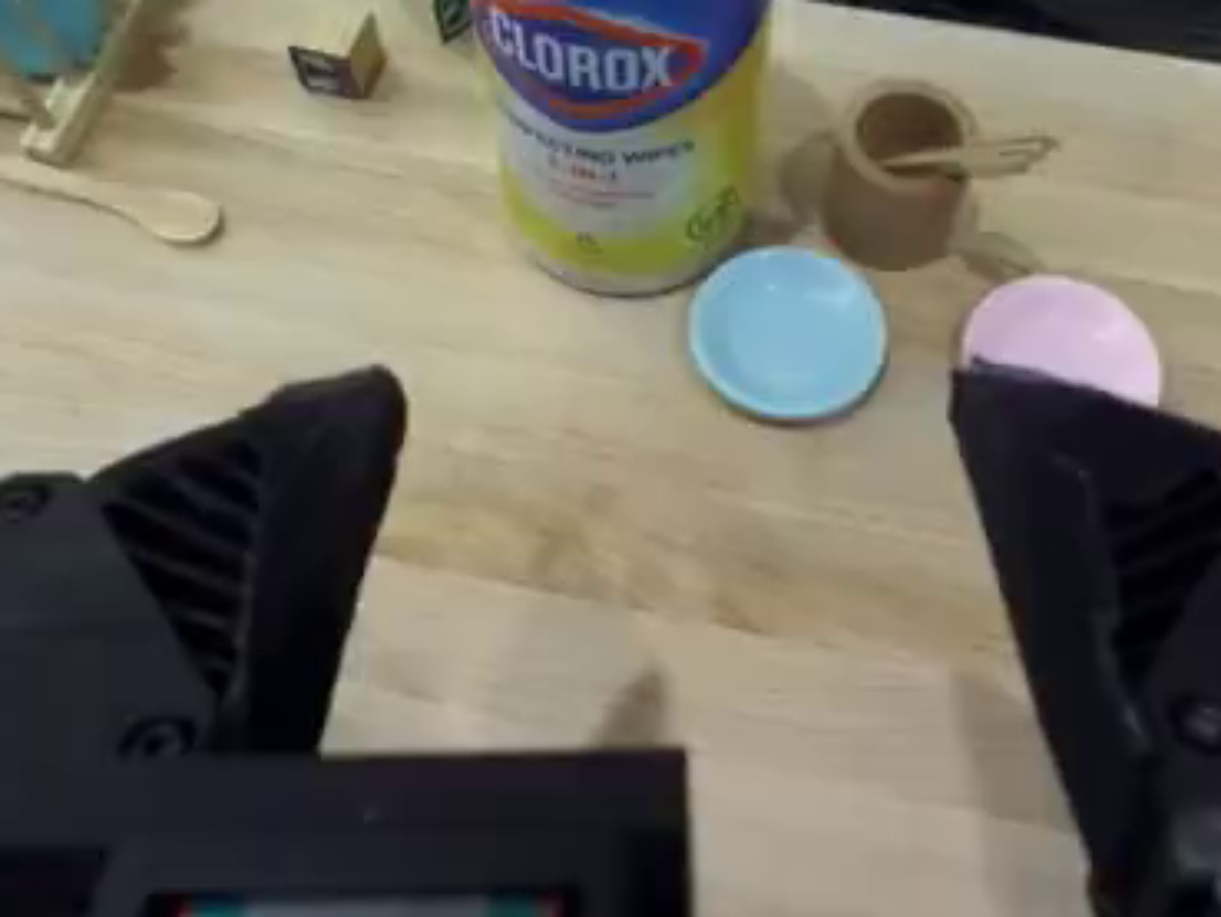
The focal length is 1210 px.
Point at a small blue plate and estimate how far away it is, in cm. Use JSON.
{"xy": [792, 336], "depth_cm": 49.1}
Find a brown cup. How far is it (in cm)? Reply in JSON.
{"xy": [895, 210], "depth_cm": 48.3}
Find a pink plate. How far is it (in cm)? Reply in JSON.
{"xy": [1047, 326], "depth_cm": 49.7}
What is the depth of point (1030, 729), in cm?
42.4
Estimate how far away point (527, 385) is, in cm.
48.9
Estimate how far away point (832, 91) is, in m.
0.57
